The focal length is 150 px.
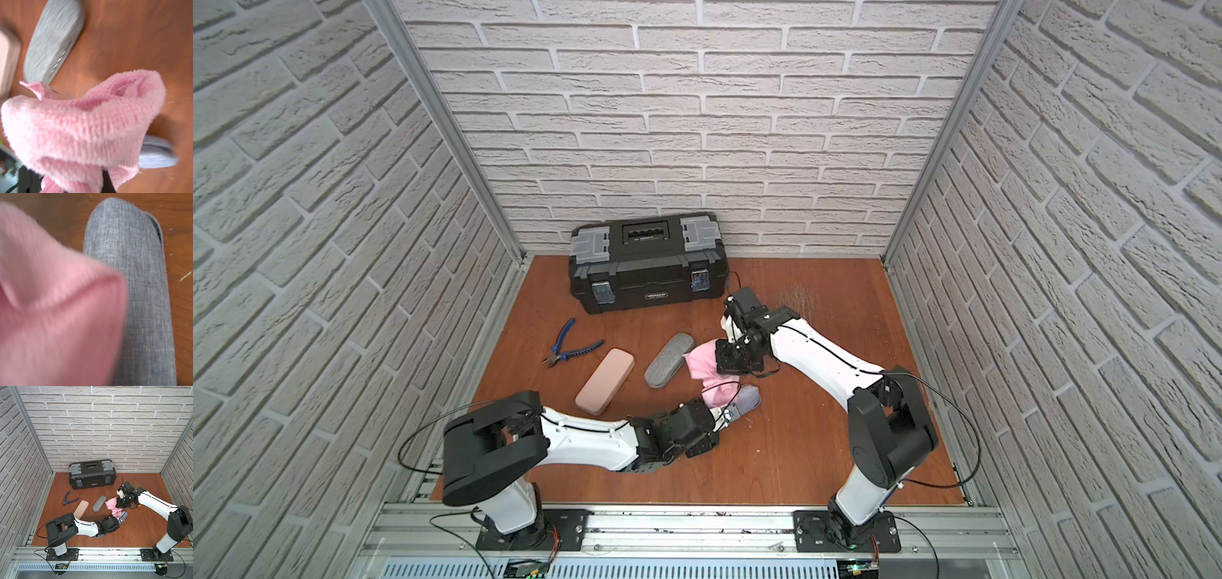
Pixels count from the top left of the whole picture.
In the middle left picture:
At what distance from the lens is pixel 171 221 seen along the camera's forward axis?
125mm

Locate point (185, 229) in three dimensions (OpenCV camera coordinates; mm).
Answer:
(71, -45, 115)

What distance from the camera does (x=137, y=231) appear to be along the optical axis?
10.7 cm

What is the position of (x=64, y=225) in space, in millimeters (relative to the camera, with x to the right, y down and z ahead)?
(-37, -75, 214)

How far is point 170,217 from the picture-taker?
0.126 m

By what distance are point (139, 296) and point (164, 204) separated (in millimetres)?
95

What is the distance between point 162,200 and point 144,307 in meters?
0.105

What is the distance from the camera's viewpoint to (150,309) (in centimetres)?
8.4

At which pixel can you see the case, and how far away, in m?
[137, 306], 0.083 m

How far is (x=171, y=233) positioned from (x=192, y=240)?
0.061 feet

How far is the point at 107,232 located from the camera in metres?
0.108

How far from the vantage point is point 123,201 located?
0.383ft

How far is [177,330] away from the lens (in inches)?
3.87

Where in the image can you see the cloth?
(5, 318)

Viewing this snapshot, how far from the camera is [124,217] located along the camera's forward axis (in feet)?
0.364
